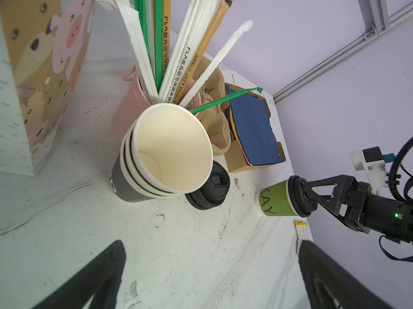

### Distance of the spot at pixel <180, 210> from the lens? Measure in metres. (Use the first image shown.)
0.315 meters from the camera.

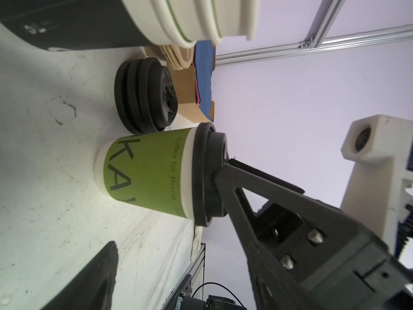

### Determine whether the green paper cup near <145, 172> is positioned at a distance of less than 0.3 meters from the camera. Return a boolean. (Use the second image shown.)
true

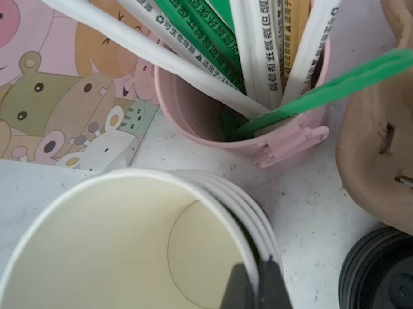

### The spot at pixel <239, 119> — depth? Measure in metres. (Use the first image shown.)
It's about 0.435 meters away.

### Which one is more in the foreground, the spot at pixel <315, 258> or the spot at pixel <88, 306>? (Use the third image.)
The nearer one is the spot at pixel <88, 306>.

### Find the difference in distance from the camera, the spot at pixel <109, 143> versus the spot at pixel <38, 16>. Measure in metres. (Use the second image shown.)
About 0.088 meters further away.

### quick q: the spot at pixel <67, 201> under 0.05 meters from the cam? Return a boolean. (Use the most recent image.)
false

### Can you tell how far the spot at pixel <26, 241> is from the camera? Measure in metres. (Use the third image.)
0.111 meters from the camera.

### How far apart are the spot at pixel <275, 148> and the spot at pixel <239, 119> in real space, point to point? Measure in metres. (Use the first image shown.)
Best guess: 0.162 meters.

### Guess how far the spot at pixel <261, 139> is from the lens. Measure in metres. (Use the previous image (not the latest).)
0.727 meters from the camera.

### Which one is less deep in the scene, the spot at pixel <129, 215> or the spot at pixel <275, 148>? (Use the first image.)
The spot at pixel <129, 215> is closest.

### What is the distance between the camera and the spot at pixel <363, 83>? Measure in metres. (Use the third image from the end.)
It's about 0.574 meters away.

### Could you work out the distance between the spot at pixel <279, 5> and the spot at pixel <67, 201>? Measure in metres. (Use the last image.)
The distance is about 0.127 meters.

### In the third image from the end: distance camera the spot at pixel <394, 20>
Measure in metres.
0.505 meters.

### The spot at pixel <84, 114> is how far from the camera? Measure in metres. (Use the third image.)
The spot at pixel <84, 114> sits about 0.224 meters away.

